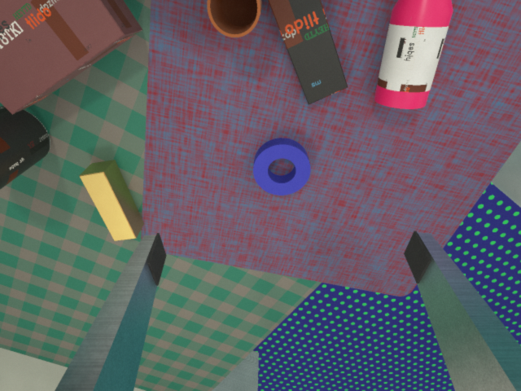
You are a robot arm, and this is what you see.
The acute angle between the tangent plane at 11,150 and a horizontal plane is 90°.
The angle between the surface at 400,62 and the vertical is 52°.
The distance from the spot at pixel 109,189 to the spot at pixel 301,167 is 220 mm.
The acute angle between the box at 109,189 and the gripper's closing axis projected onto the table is 81°.
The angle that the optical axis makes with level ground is 58°.
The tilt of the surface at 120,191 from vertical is 0°.
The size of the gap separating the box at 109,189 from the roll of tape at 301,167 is 161 mm.
